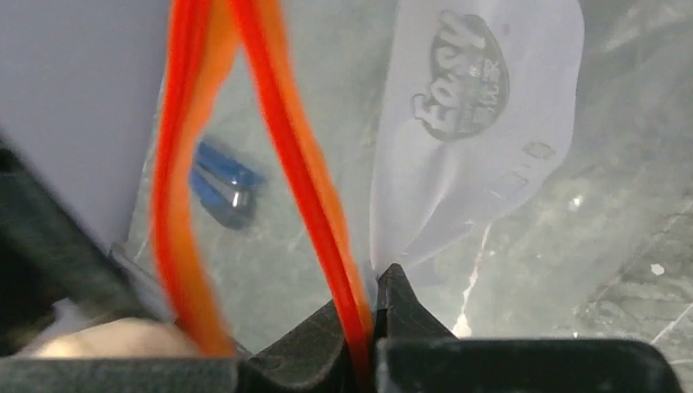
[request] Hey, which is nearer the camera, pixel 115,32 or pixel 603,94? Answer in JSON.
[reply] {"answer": "pixel 603,94"}
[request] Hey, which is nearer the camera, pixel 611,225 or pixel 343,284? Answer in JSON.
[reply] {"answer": "pixel 343,284"}
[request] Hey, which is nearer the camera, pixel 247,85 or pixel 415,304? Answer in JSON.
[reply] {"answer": "pixel 415,304"}
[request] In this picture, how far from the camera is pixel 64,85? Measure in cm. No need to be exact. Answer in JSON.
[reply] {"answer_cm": 62}
